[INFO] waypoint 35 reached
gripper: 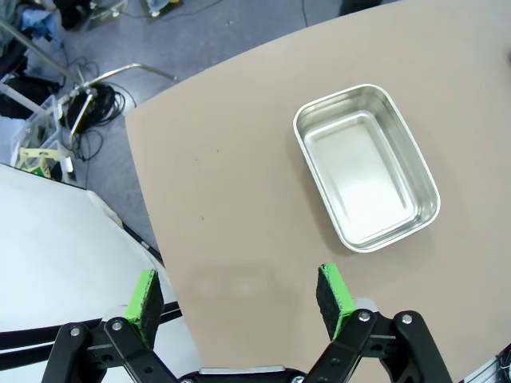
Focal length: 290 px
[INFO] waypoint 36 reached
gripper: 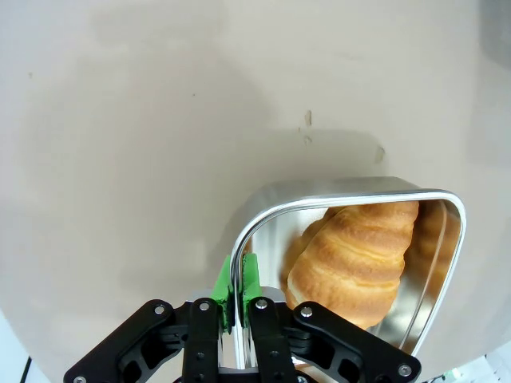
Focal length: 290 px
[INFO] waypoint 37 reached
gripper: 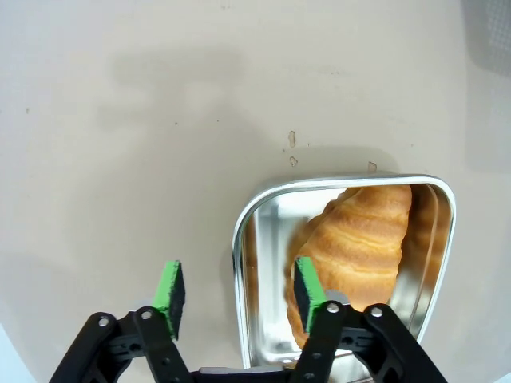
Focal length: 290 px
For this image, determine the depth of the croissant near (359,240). 16.1 centimeters.
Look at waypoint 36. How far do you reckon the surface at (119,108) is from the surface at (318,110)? 12.4 centimeters.
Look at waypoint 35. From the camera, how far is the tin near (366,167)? 35.9 centimeters.
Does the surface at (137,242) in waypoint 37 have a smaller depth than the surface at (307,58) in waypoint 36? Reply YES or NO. NO.
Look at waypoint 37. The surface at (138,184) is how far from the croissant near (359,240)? 14.2 centimeters.
